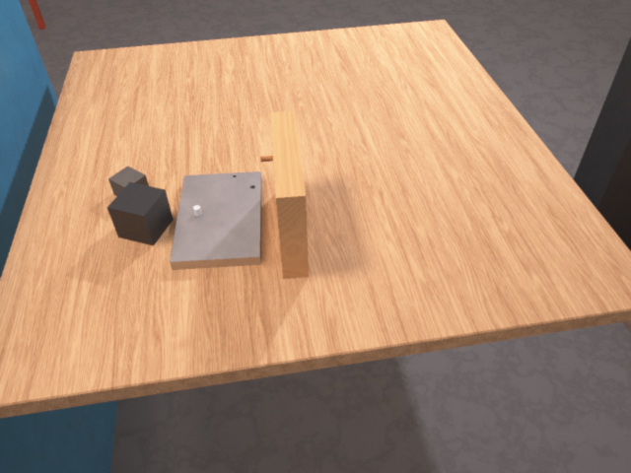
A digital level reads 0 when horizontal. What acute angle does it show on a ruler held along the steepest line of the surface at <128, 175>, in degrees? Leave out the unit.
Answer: 0
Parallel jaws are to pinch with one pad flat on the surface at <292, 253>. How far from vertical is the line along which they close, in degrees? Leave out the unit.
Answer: 90
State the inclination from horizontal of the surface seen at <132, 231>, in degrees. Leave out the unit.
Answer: 90
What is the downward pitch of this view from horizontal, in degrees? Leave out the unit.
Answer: 45
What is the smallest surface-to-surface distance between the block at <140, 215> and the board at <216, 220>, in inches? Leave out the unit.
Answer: 0.4
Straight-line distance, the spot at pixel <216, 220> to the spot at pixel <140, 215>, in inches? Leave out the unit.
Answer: 4.6
